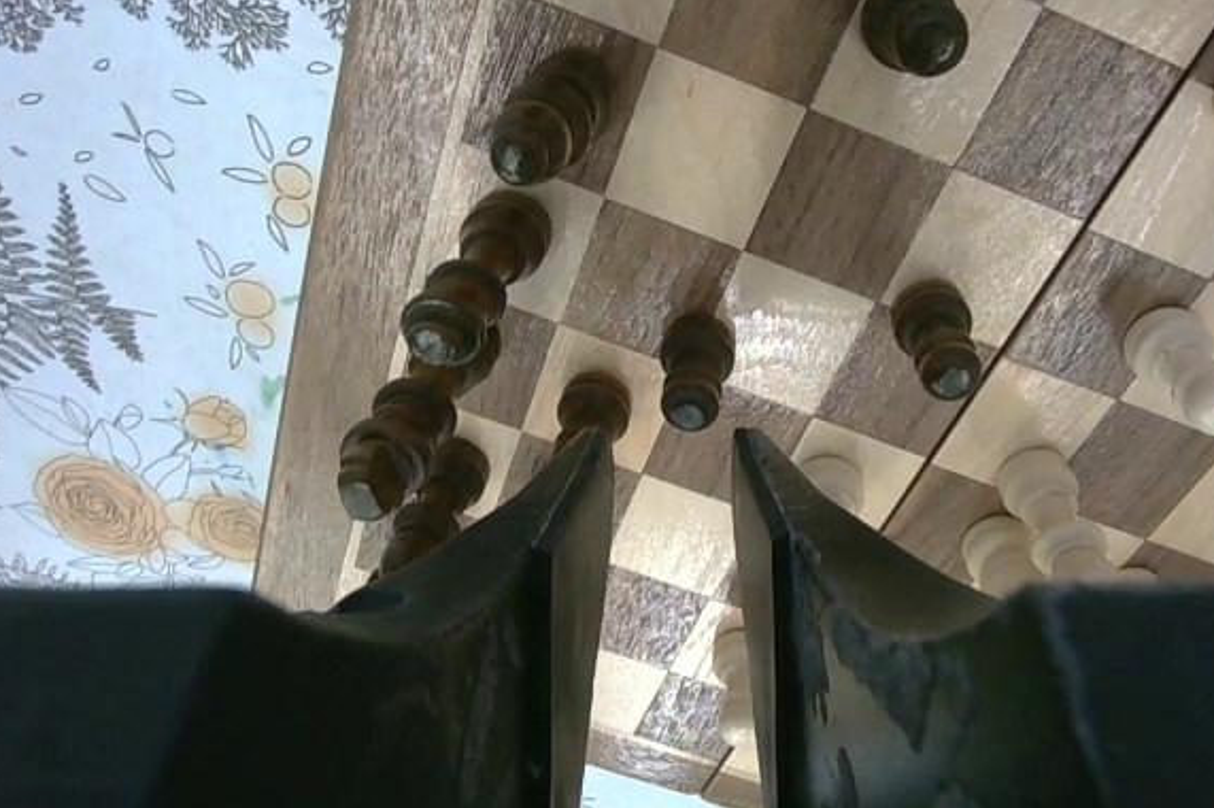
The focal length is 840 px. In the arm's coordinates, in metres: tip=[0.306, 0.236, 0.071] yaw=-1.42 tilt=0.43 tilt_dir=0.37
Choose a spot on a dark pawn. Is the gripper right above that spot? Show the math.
Dark pawn: pixel (915, 28)
Going straight down, the gripper lands at: (671, 428)
Offset right in the picture ≈ 0.037 m
Offset up in the picture ≈ 0.071 m
Picture right, in the arm's axes = (cos(yaw), sin(yaw)) = (cos(-1.42), sin(-1.42)) = (0.150, -0.989)
Picture up, in the arm's axes = (-sin(yaw), cos(yaw)) = (0.989, 0.150)
Move = offset right × picture right + offset up × picture up = 0.037 × (0.150, -0.989) + 0.071 × (0.989, 0.150) = (0.076, -0.026) m
Goal = tip + move = (0.306, 0.236) + (0.076, -0.026) = (0.382, 0.210) m
Length of the move = √(0.076² + (-0.026)²) = 0.080 m
Lined up (within 0.02 m)? 0.080 ≥ 0.02, so no
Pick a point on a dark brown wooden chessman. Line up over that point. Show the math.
Dark brown wooden chessman: pixel (504, 234)
Going straight down, the gripper lands at: (671, 428)
Offset right in the picture ≈ -0.031 m
Offset up in the picture ≈ 0.034 m
Picture right, in the arm's axes = (cos(yaw), sin(yaw)) = (cos(-1.42), sin(-1.42)) = (0.150, -0.989)
Picture up, in the arm's axes = (-sin(yaw), cos(yaw)) = (0.989, 0.150)
Move = offset right × picture right + offset up × picture up = -0.031 × (0.150, -0.989) + 0.034 × (0.989, 0.150) = (0.029, 0.036) m
Goal = tip + move = (0.306, 0.236) + (0.029, 0.036) = (0.335, 0.272) m
Length of the move = √(0.029² + 0.036²) = 0.046 m
Lined up to begin with (within 0.02 m)? 0.046 ≥ 0.02, so no
